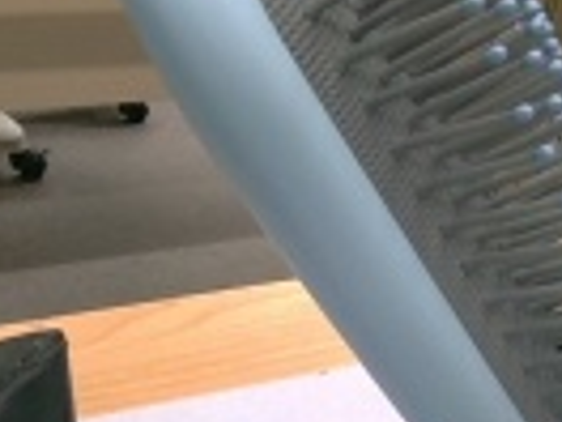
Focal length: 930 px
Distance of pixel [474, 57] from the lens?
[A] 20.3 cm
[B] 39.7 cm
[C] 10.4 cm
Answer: [C] 10.4 cm
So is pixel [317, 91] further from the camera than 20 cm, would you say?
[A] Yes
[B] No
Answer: [B] No
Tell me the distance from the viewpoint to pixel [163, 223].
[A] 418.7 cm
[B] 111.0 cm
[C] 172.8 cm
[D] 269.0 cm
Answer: [C] 172.8 cm
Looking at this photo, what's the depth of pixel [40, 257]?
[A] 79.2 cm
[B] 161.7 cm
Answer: [B] 161.7 cm
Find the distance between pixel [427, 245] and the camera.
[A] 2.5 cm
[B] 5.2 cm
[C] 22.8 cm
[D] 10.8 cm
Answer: [D] 10.8 cm
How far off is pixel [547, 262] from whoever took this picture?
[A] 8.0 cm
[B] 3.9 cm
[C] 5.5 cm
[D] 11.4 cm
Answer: [D] 11.4 cm
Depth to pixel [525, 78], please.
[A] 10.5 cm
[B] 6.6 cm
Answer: [A] 10.5 cm
